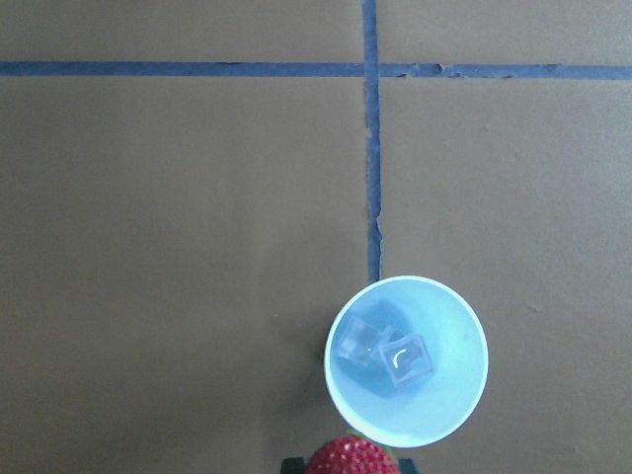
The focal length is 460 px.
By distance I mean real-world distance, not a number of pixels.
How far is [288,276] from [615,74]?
27.3 cm

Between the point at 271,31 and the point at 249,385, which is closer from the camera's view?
the point at 249,385

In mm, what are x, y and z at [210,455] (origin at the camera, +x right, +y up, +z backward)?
(-65, -134, -283)

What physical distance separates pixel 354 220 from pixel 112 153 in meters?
0.164

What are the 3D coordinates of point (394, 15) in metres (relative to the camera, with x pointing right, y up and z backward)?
(0.054, 0.156, -0.320)

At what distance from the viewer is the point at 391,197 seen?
1.008ft

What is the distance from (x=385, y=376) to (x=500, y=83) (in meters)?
0.214

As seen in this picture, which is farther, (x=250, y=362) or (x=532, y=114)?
(x=532, y=114)

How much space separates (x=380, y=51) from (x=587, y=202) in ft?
0.578

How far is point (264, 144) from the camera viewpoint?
305 millimetres

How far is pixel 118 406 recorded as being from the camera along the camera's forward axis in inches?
11.15

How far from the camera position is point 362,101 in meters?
0.312

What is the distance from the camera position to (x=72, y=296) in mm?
288

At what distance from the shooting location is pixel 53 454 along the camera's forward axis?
0.912ft

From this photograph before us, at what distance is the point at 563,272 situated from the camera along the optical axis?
12.19 inches

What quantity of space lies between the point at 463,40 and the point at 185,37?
19.2 centimetres

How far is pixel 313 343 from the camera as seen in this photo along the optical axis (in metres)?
0.294

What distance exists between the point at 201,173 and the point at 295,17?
126mm

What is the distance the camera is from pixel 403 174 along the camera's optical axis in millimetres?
309

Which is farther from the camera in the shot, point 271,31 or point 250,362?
point 271,31

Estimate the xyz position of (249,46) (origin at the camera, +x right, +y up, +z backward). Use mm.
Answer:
(-45, 130, -311)
